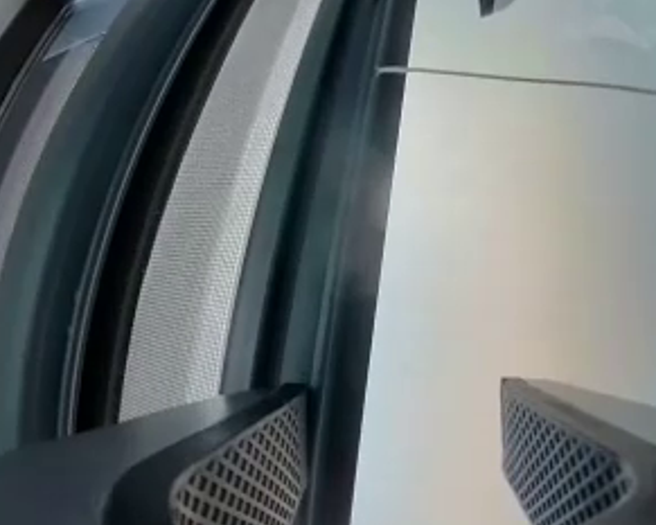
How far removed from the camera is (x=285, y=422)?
0.08m

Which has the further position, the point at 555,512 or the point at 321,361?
the point at 321,361

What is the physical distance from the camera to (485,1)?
0.12m

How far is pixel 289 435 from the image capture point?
0.268ft

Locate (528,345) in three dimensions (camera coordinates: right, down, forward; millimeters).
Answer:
(93, 42, 141)

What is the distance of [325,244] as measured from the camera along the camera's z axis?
10.3cm

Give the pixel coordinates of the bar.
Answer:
(350, 221)

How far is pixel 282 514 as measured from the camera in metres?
0.07

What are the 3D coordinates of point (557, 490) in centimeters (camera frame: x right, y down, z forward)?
(4.7, 5.2, 5.7)

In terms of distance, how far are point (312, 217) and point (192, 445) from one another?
0.07 m

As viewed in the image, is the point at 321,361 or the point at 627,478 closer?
the point at 627,478

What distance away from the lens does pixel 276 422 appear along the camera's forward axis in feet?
0.25

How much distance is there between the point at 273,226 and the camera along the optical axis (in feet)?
0.34

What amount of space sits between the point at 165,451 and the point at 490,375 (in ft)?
0.45

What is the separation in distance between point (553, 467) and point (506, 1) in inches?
7.32

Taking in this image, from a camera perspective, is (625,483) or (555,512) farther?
(555,512)

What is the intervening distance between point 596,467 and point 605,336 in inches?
4.65

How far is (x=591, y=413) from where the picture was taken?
0.176ft
